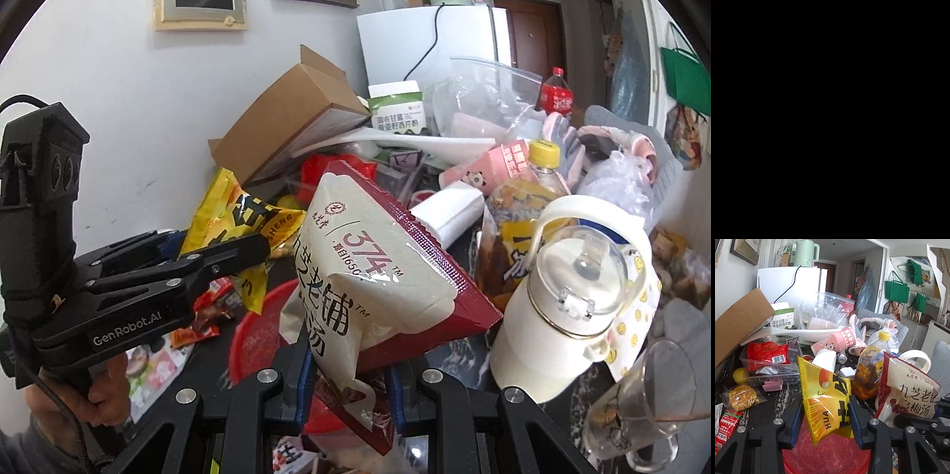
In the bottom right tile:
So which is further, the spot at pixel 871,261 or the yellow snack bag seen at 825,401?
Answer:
Comparing how far the spot at pixel 871,261 and the yellow snack bag seen at 825,401 are from the camera, the farther is the spot at pixel 871,261.
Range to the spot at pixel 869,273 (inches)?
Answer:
The camera sees the spot at pixel 869,273 at a depth of 71.8in.
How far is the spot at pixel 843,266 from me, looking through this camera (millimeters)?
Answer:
The estimated depth of the spot at pixel 843,266 from the camera is 2807mm.
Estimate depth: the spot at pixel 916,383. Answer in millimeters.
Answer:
Measured from the camera, the spot at pixel 916,383 is 103mm away.
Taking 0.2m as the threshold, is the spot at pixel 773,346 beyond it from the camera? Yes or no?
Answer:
yes
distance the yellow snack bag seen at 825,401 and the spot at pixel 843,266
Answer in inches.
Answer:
Between the yellow snack bag seen at 825,401 and the spot at pixel 843,266, the distance is 146.2in.
